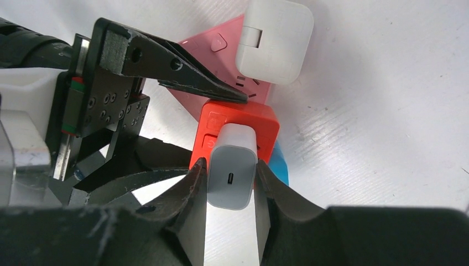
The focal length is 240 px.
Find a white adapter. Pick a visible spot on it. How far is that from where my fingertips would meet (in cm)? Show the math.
Where the fingertips would meet: at (232, 163), depth ≈ 14.9 cm
White adapter: at (233, 156), depth ≈ 14.0 cm
Ahead = object depth - fingertip depth = 14.0 - 14.9 = -0.9 cm
Right of the fingertips ≈ 0.1 cm
Down from the fingertips ≈ -0.5 cm
Straight-line distance = sqrt(ahead^2 + right^2 + down^2) = sqrt((-0.9)^2 + 0.1^2 + (-0.5)^2) = 1.0 cm
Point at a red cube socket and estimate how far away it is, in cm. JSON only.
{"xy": [253, 114], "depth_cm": 18.0}
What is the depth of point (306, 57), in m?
0.236
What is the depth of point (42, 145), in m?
0.091
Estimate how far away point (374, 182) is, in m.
0.252
